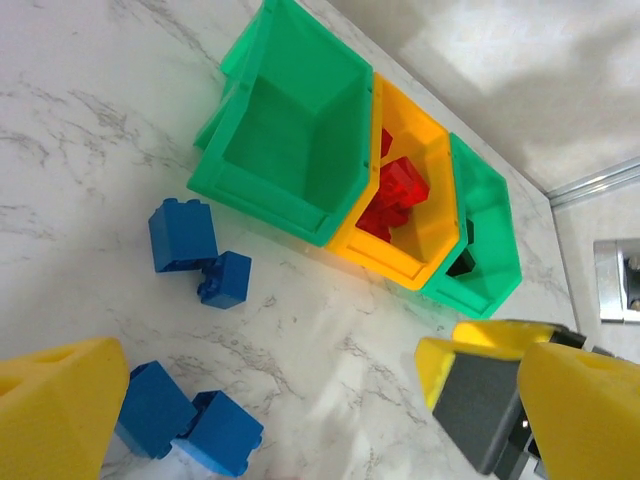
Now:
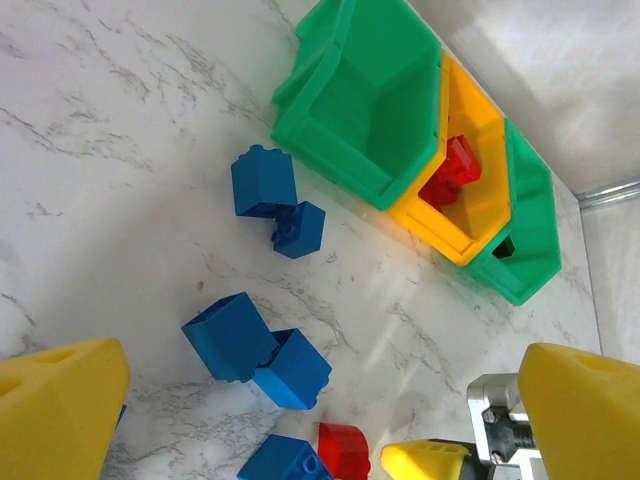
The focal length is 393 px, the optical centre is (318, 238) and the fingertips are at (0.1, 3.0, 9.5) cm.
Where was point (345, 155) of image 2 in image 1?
[270, 197]
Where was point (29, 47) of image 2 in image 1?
out of view
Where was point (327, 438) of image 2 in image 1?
out of view
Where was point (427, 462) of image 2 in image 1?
out of view
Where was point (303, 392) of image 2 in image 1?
[229, 460]
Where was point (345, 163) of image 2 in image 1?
[272, 204]
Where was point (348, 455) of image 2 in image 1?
out of view
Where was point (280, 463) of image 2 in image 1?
out of view
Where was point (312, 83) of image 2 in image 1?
[222, 129]
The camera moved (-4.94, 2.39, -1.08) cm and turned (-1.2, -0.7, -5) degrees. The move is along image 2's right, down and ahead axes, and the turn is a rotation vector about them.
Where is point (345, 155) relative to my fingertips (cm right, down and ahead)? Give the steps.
Same point in image 1: (270, 197)
Lens distortion: small
With the camera's turn undone = (270, 197) rotated by (1.2, 0.7, 5) degrees = (279, 185)
Shift in x = 279 - 345 = -66 px
Pixels from centre = 279 - 318 = -39 px
Depth = (focal length · move right - pixels from centre · move ahead) / shift = (393 · (-4.94) - (-39) · (-1.08)) / (-66) = (-1941.42 - 42.12) / (-66) = -1983.54 / (-66) = 30.1 cm
Right of the camera = (x - centre x) · depth / focal length = (345 - 318) · 30.1 / 393 = 2.1 cm
Down from the camera = (y - centre y) · depth / focal length = (155 - 238) · 30.1 / 393 = -6.4 cm
From the fingertips = (right, down, depth) - fingertips = (2.1, -6.4, 30.1) - (0.1, 3.0, 9.5) = (2.0, -9.4, 20.6) cm
Would closing now pinch that exact spot? no
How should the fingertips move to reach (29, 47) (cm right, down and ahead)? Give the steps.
Same point in image 1: out of view, so can't triangulate
Depth ≈ 21.4 cm
Right of the camera ≈ -16.0 cm
Down from the camera ≈ -10.5 cm
From the fingertips = (right, down, depth) - fingertips = (-16.0, -10.5, 21.4) - (0.1, 3.0, 9.5) = (-16.1, -13.5, 11.9) cm
Would closing now pinch that exact spot? no
